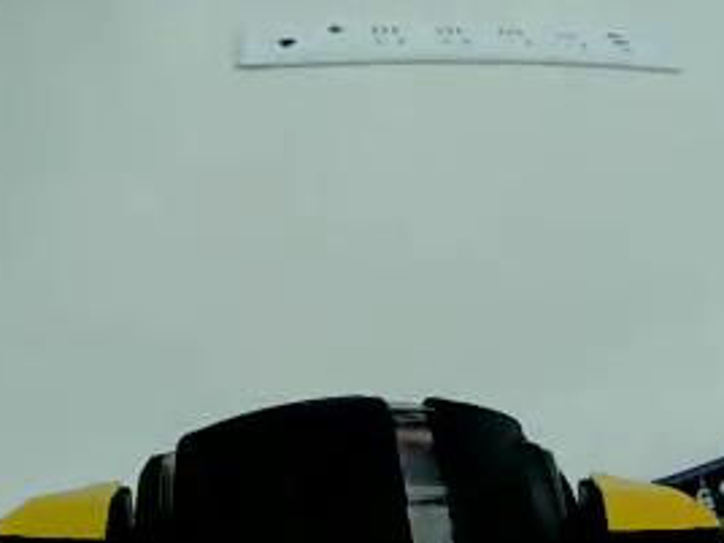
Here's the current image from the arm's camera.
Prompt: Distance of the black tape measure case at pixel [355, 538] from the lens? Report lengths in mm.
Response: 73 mm.

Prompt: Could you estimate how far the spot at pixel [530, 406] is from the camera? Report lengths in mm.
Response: 182 mm.

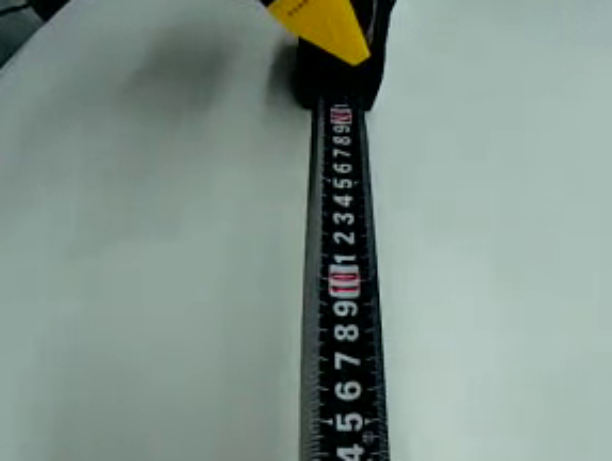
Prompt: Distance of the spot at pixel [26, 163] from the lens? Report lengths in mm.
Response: 236 mm.

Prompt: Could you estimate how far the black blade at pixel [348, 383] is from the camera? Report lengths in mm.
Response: 129 mm.

